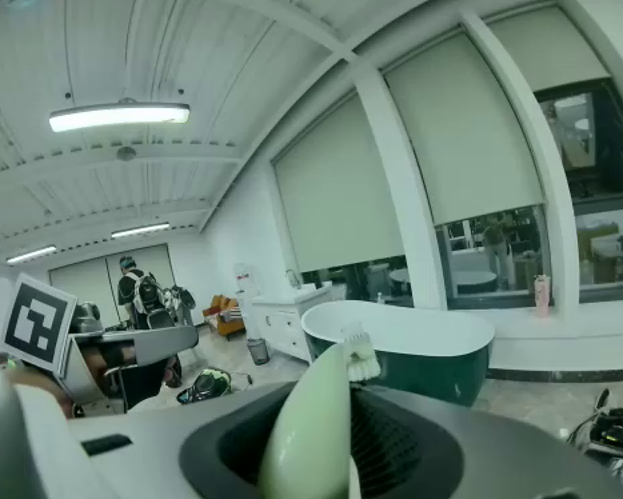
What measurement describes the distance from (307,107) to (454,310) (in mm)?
2280

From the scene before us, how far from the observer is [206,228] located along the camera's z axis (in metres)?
5.147

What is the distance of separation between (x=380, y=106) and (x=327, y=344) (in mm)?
1743

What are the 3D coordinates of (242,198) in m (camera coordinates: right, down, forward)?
(-1.110, -0.839, 3.186)

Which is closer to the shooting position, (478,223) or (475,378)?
(475,378)

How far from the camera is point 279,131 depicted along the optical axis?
7.361ft

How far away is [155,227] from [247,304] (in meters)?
2.495

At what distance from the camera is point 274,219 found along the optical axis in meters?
2.552

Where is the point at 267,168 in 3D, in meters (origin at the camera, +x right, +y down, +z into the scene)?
(-0.584, -1.079, 2.632)

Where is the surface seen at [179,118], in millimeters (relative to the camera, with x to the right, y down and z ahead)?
(-1121, -1152, 1452)

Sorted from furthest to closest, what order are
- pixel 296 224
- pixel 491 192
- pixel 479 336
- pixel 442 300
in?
pixel 296 224 → pixel 442 300 → pixel 491 192 → pixel 479 336

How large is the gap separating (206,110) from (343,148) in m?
1.472

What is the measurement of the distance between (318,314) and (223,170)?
2.867 metres

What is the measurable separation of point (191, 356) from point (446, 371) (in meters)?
3.533

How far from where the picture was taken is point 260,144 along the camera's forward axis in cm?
258.6

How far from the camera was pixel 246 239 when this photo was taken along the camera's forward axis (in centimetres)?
328.1

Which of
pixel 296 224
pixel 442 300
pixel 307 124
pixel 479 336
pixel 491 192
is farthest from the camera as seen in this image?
pixel 296 224

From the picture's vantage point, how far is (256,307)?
225.8cm

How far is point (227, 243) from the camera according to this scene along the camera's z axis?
4.013 metres

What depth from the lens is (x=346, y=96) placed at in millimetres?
1693

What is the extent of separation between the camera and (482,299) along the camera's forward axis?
122.0cm

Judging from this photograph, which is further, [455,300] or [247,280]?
[247,280]

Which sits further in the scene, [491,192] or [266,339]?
[266,339]
